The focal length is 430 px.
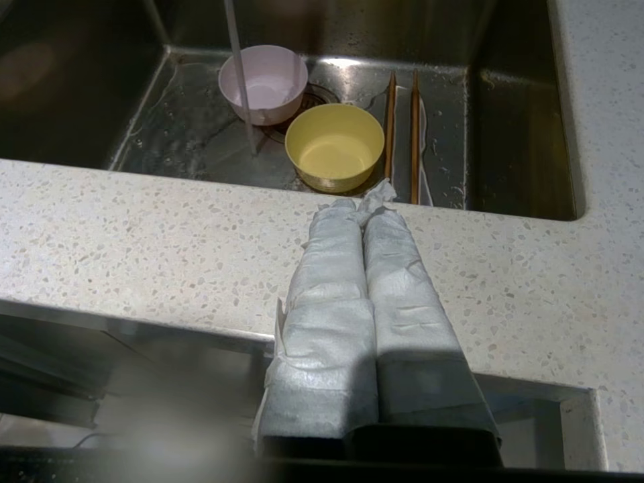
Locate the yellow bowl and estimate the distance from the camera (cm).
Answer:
[334, 143], 57.9 cm

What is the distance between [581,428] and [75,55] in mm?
627

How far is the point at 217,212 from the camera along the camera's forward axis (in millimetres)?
280

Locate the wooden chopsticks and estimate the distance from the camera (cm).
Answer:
[391, 127], 58.8 cm

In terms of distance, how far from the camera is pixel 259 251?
0.872ft

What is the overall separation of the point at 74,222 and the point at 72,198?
0.020m

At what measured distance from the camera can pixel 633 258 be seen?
10.16 inches

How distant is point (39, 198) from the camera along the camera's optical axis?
0.290 meters

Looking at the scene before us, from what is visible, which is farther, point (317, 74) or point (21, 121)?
point (317, 74)

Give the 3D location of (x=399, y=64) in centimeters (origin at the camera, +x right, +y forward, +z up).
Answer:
(11.6, 65.0, 26.7)

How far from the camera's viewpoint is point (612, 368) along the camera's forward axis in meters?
0.228

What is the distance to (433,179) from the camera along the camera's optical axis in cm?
54.4

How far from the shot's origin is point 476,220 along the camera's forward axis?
273 millimetres

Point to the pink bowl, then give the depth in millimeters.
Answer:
(264, 81), 639 millimeters

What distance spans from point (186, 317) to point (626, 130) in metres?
0.322

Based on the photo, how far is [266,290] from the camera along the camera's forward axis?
0.253 m

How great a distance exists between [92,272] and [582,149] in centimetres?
33.4

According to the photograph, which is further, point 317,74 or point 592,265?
point 317,74

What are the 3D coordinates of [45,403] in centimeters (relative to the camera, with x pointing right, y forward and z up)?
(-55.8, 85.4, -32.7)
